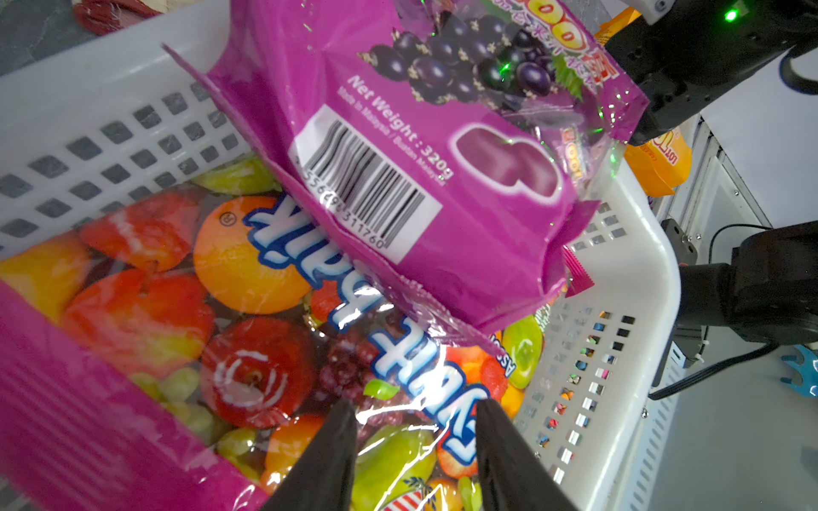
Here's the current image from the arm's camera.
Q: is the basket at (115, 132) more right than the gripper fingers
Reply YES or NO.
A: NO
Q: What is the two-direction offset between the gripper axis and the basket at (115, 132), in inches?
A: Move 4.1 in left and 3.1 in up.
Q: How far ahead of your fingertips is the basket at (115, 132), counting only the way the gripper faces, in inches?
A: The basket at (115, 132): 1.8 in.
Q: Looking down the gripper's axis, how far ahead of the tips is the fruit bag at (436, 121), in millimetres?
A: 34 mm forward.
